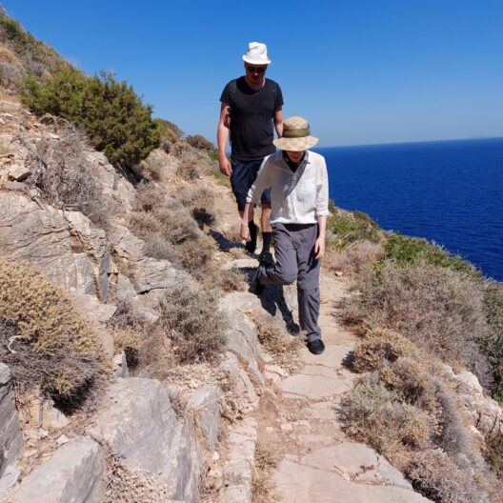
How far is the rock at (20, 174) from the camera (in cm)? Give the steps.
Edge pixels: (7, 173), (31, 173)
Physical span ≈ 23.8 cm
Span in the image = 31 - 7 = 24 px
Focal length ≈ 390 px
Distance = focal length · physical span / span in the image = 390 · 23.8 / 24 = 386.8 cm
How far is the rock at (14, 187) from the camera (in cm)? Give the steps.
Edge pixels: (2, 184), (26, 188)
Physical span ≈ 23.3 cm
Span in the image = √((26 - 2)² + (188 - 184)²) = 24 px
Distance = focal length · physical span / span in the image = 390 · 23.3 / 24 = 378.6 cm
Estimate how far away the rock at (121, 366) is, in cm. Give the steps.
Edge pixels: (122, 350), (126, 378)
Physical span ≈ 22.5 cm
Span in the image = √((126 - 122)² + (378 - 350)²) = 28 px
Distance = focal length · physical span / span in the image = 390 · 22.5 / 28 = 313.4 cm
